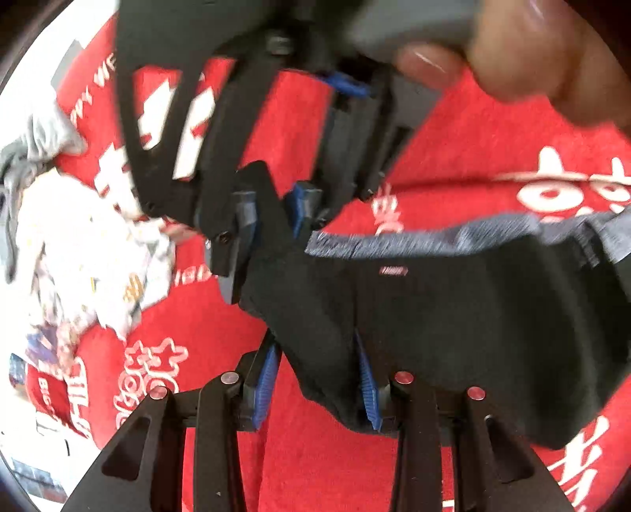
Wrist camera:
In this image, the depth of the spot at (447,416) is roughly 57 mm.
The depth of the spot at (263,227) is 95 mm.
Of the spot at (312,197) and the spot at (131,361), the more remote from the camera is the spot at (131,361).
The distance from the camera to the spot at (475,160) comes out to 236 mm.
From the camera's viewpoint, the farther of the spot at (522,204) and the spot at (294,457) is the spot at (522,204).
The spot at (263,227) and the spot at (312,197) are 27 mm apart.
